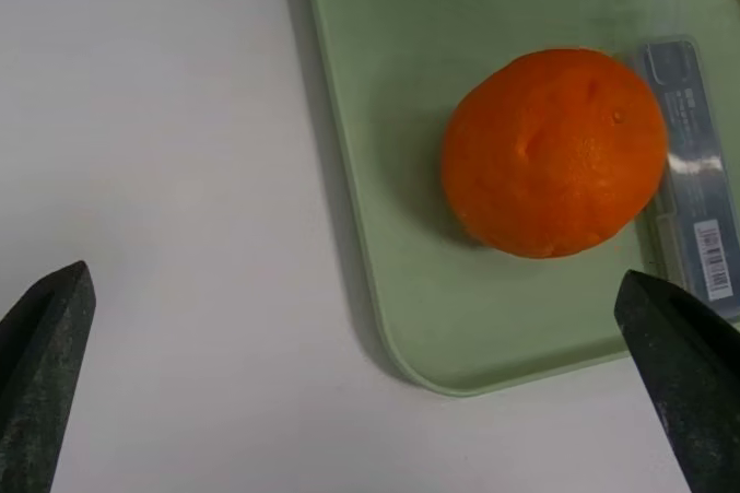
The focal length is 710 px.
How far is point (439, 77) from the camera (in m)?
0.292
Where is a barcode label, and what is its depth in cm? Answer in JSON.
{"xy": [709, 232], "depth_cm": 30.1}
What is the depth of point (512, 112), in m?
0.232
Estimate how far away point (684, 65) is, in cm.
30.4
